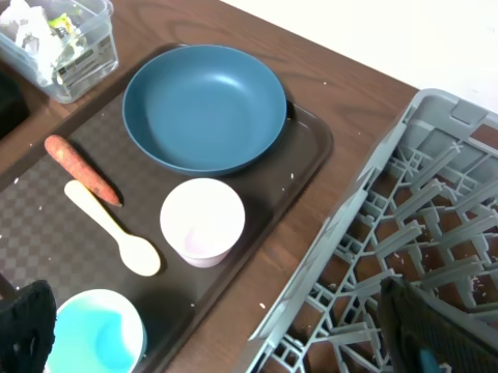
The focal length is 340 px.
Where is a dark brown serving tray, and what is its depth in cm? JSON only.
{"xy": [27, 237], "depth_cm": 38.4}
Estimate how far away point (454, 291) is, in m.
0.347
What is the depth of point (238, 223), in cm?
30.2
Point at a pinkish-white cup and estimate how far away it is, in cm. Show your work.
Location: (202, 216)
Edge pixels: (174, 248), (233, 189)
Span in the image = √((233 − 174)² + (248 − 189)²) = 83 px
Actual span ≈ 7.6 cm
Distance = focal length × actual span ÷ span in the image = 340 × 7.6 ÷ 83 = 31.1 cm
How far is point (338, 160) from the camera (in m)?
0.432
